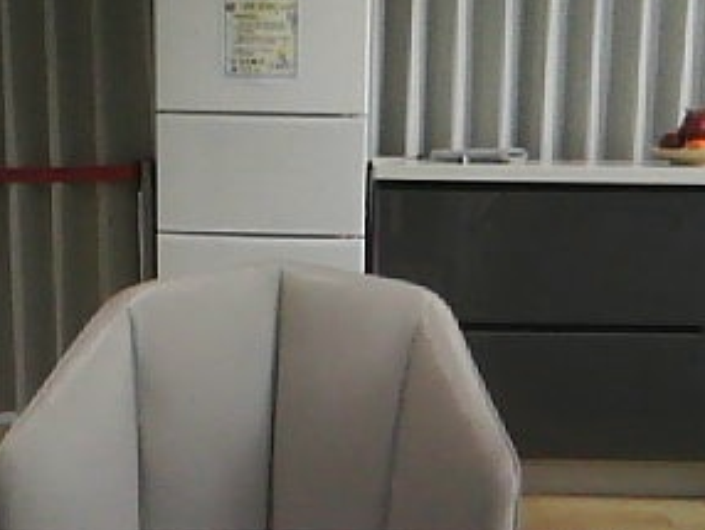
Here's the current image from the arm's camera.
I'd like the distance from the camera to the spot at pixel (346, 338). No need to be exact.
About 1188mm.

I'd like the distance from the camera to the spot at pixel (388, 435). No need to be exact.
About 1157mm.

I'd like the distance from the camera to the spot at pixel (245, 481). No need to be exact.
About 1189mm.

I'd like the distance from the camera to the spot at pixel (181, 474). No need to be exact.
About 1173mm.

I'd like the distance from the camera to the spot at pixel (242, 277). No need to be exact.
About 1241mm.

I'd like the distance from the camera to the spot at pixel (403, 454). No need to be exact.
About 1140mm.

